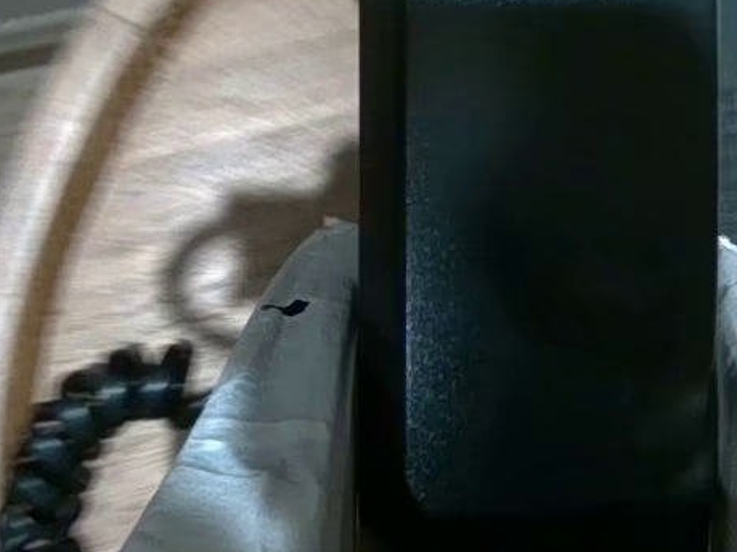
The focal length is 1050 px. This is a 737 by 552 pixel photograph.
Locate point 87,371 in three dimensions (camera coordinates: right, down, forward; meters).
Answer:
(-0.060, 0.021, 0.223)

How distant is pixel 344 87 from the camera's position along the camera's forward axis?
230mm

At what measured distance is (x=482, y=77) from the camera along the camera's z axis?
93 millimetres

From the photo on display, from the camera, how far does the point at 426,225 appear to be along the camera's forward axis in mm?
92

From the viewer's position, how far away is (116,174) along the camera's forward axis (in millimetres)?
230

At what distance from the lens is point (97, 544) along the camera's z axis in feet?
0.738

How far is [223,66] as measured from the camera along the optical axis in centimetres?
23.0

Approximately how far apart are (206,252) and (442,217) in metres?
0.145

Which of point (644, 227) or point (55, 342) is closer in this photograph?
point (644, 227)

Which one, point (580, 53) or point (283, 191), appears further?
point (283, 191)

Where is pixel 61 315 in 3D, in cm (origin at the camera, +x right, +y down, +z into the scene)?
(-6.6, 0.9, 22.8)

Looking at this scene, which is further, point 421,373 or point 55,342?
point 55,342

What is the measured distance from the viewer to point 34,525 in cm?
22.0

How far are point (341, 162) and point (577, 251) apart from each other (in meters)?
0.142

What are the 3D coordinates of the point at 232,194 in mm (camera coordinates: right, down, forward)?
(-29, -17, 230)

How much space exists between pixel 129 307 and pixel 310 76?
65 mm

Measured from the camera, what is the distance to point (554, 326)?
0.300 feet

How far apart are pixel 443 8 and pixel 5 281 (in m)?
0.156

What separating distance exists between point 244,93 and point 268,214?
0.088ft

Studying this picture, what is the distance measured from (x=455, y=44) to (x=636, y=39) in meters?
0.017

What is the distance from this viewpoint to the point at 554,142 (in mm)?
93
